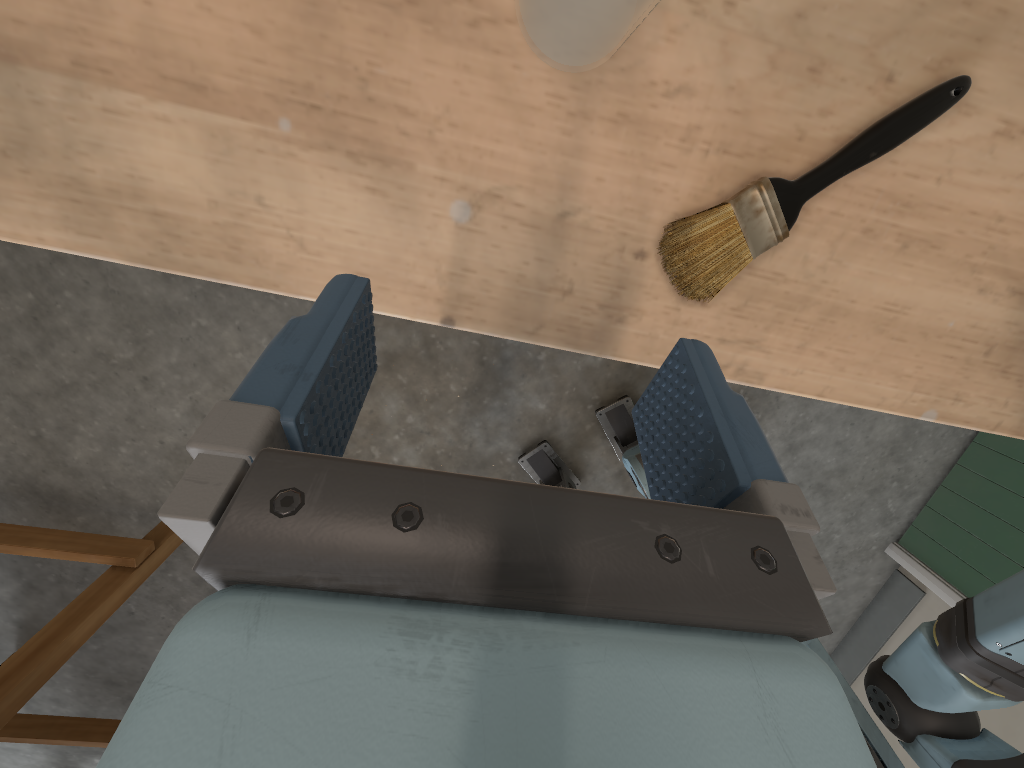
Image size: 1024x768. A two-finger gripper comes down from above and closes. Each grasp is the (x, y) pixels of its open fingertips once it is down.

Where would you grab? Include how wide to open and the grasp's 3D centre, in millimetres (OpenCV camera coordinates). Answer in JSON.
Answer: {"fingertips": [[750, 166], [771, 255]], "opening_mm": 63, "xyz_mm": [172, -118, 269]}

